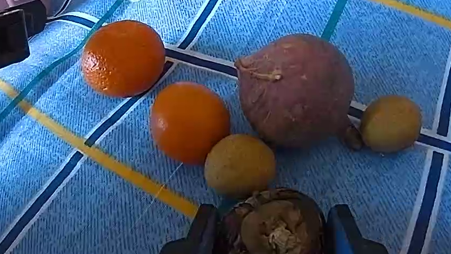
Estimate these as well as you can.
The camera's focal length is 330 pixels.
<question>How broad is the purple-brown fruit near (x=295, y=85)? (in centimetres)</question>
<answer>roughly 4.4 centimeters</answer>
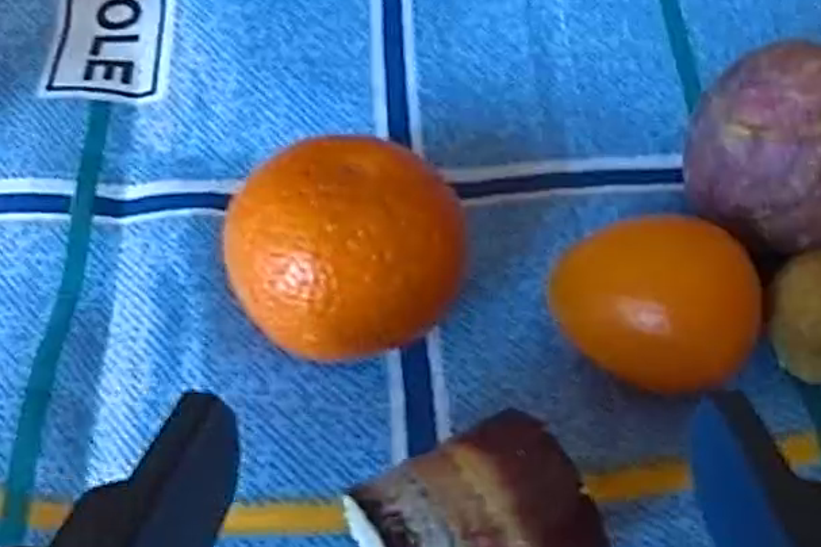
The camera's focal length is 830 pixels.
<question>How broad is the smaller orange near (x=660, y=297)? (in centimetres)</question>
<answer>roughly 4.0 centimeters</answer>
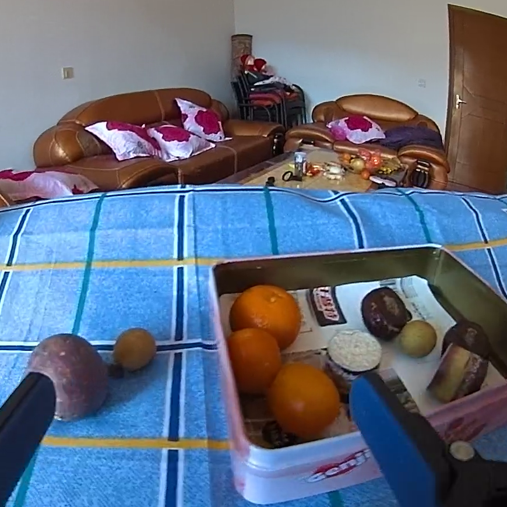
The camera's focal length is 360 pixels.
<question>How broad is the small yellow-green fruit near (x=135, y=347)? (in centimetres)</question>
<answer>roughly 2.5 centimeters</answer>
